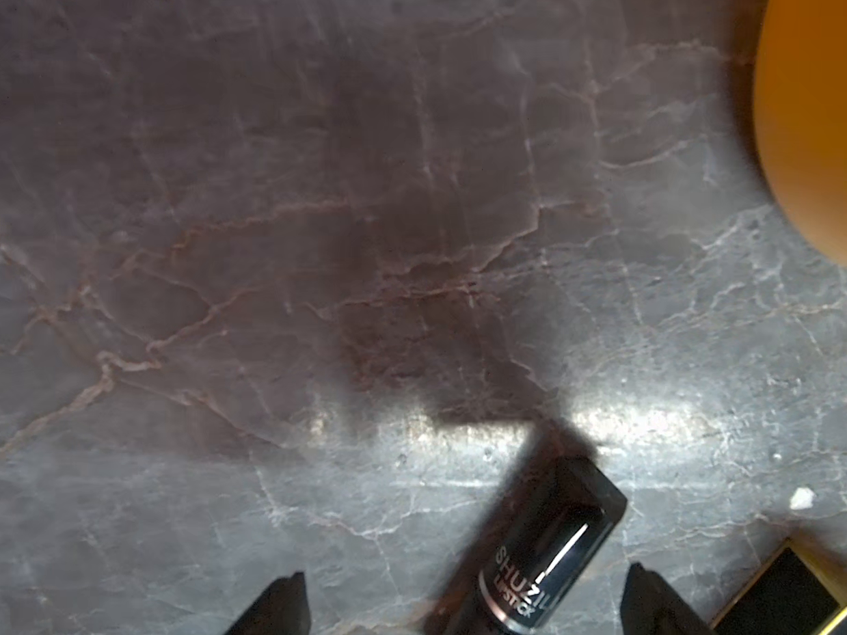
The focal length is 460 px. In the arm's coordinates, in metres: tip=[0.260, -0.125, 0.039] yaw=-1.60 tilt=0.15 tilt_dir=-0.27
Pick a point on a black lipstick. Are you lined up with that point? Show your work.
Black lipstick: at (573, 512)
Going straight down, the gripper lands at: (462, 496)
Offset right in the picture ≈ 0.025 m
Offset up in the picture ≈ 0.008 m, after correcting for the viewing angle (in raw pixels, the point is below the landing spot)
Picture right, in the arm's axes = (cos(yaw), sin(yaw)) = (cos(-1.60), sin(-1.60)) = (-0.029, -1.000)
Picture up, in the arm's axes = (-sin(yaw), cos(yaw)) = (1.000, -0.029)
Move = offset right · picture right + offset up · picture up = 0.025 · (-0.029, -1.000) + 0.008 · (1.000, -0.029) = (0.007, -0.025) m
Target = tip + move = (0.260, -0.125) + (0.007, -0.025) = (0.267, -0.150) m
Distance to move = √(0.007² + (-0.025)²) = 0.026 m
Lined up (within 0.02 m)? 0.026 ≥ 0.02, so no
